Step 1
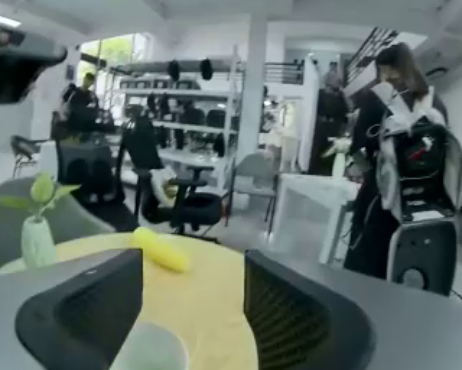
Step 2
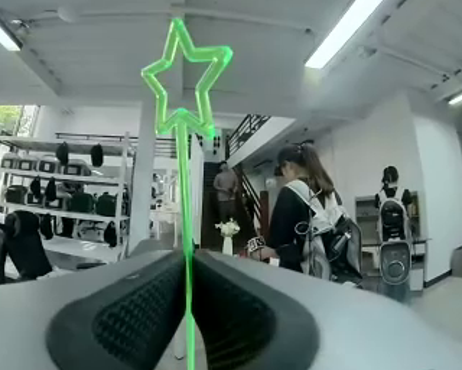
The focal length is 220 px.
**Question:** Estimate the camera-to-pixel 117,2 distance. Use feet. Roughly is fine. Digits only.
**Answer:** 4

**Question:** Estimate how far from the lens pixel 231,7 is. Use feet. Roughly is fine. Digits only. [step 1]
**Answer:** 8

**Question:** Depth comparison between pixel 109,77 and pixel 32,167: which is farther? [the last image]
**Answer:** pixel 109,77

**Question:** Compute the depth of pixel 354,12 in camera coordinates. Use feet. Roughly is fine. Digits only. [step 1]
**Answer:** 7

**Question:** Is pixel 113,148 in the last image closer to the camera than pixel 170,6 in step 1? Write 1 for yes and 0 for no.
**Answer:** 1

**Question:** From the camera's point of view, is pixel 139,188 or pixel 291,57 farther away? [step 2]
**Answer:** pixel 139,188

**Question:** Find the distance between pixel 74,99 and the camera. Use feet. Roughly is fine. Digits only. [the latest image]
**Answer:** 9

